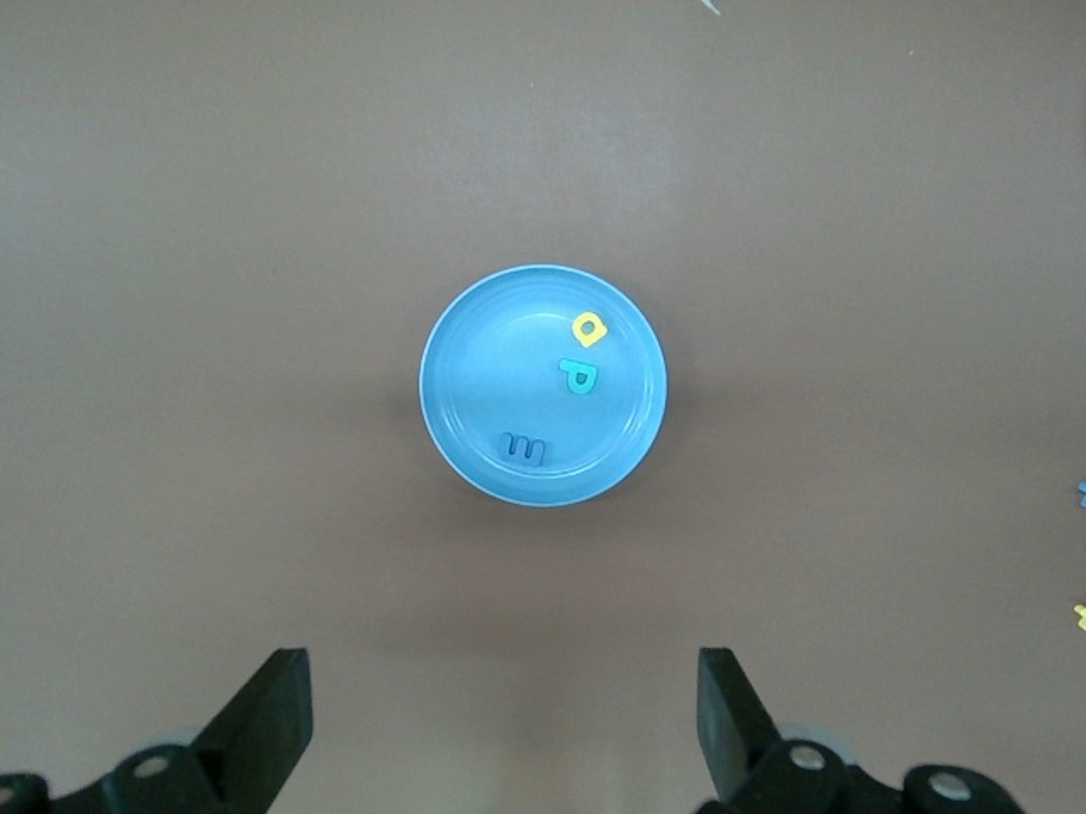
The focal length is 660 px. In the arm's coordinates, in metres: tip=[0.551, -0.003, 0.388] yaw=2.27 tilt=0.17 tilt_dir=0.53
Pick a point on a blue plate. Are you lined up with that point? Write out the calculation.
Blue plate: pixel (545, 373)
Where the gripper would land: (549, 368)
Error right in the image ~ -0.003 m
Error up in the image ~ -0.005 m
Image right, in the arm's axes = (cos(yaw), sin(yaw)) = (cos(2.27), sin(2.27)) = (-0.644, 0.765)
Image up, in the arm's axes = (-sin(yaw), cos(yaw)) = (-0.765, -0.644)
Move = error right * image right + error up * image up = -0.003 * (-0.644, 0.765) + (-0.005) * (-0.765, -0.644) = (0.006, 0.001) m
Target = tip + move = (0.551, -0.003) + (0.006, 0.001) = (0.557, -0.002) m
Distance to move = sqrt(0.006**2 + 0.001**2) = 0.006 m
Lined up (within 0.02 m)? 0.006 < 0.02, so yes
